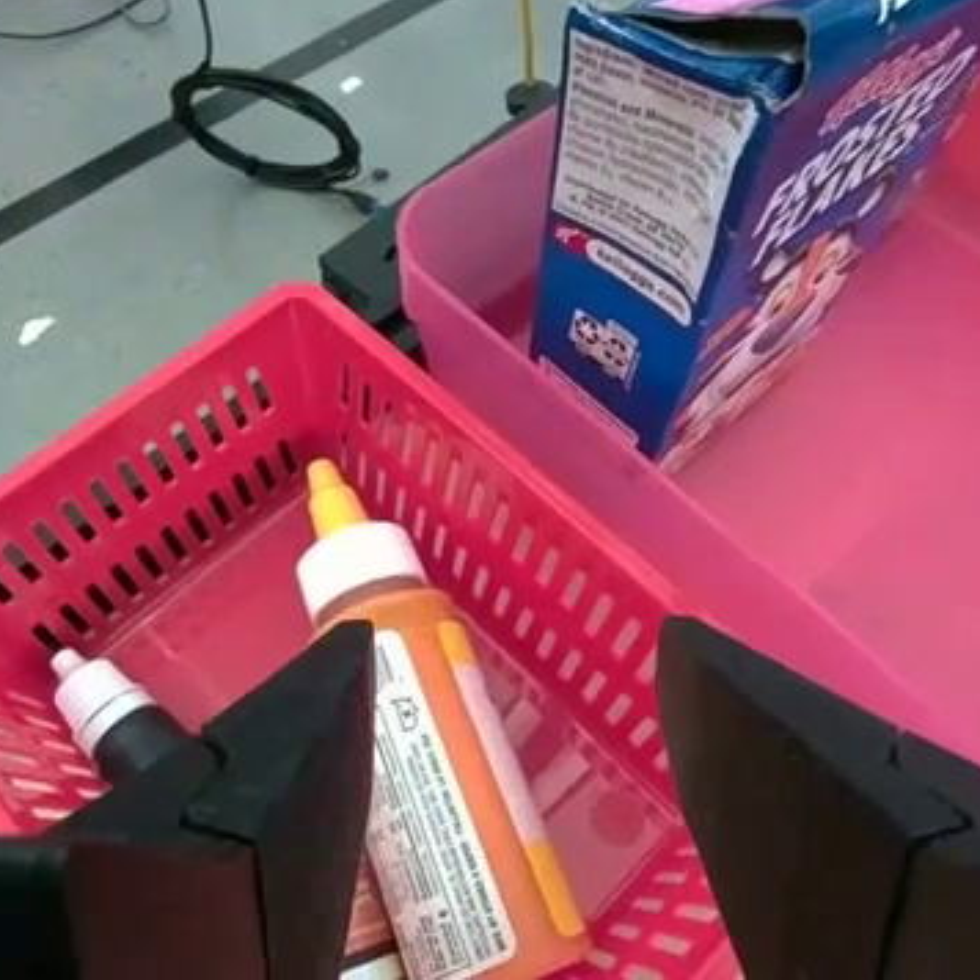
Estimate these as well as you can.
Input: Of the two ends of the x-interval covering the orange-labelled bottle near (439,774) and the smaller white-capped bottle near (105,711), which, left or right, is set by the orange-labelled bottle near (439,774)?
Output: right
Input: In a selfie-style mirrored version of this photo, is the blue cereal box near (752,180) on the left side?
Output: yes
Input: If the orange-labelled bottle near (439,774) and the smaller white-capped bottle near (105,711) got mixed up and traded places, where would the orange-labelled bottle near (439,774) sit relative to the smaller white-capped bottle near (105,711) afterward, right or left?
Output: left
